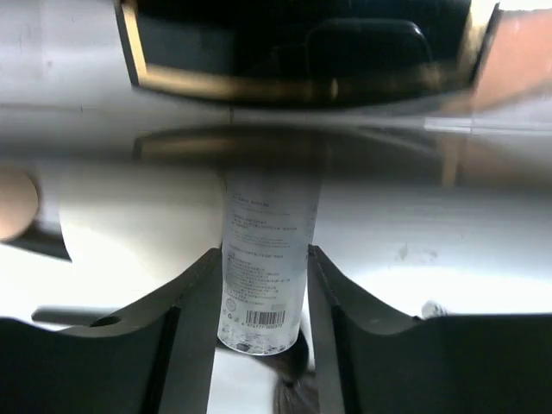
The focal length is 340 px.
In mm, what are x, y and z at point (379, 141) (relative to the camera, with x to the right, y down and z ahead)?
(47, -32, 157)

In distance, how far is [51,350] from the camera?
41 mm

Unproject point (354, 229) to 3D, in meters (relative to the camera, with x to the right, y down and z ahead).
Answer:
(0.038, 0.010, 0.169)

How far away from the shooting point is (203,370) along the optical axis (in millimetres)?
105

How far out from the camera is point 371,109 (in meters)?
0.15

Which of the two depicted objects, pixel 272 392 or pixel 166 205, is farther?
pixel 272 392

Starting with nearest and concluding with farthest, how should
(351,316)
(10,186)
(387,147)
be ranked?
1. (351,316)
2. (387,147)
3. (10,186)

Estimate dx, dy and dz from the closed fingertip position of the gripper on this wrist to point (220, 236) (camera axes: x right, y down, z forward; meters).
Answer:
(-0.022, -0.006, 0.014)

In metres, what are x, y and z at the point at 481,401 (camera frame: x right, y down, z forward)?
(0.018, 0.017, 0.029)

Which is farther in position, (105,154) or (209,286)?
(105,154)

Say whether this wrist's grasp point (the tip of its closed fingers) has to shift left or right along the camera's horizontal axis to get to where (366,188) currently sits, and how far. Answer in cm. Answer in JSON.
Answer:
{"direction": "right", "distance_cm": 4.8}

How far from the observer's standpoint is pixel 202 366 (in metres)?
0.10

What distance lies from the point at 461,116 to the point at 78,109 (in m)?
0.19

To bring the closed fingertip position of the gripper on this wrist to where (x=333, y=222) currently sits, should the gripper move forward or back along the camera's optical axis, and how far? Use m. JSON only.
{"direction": "forward", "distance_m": 0.021}

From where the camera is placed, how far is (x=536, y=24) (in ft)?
0.44

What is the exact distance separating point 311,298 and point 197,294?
53 millimetres

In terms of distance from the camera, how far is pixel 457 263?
163mm

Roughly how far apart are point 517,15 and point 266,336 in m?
0.17

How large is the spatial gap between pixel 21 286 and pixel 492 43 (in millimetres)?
290

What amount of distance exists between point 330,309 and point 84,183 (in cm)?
14.4

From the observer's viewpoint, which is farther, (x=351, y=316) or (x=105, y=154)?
(x=105, y=154)

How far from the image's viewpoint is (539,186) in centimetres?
14.9

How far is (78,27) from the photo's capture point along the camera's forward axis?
0.17m

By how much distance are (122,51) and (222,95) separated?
2.24 inches

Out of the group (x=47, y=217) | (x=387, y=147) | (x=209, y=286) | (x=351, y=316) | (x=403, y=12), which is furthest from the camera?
(x=47, y=217)

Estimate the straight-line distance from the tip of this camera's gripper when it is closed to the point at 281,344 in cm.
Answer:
4.3

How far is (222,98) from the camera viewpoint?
0.16 metres
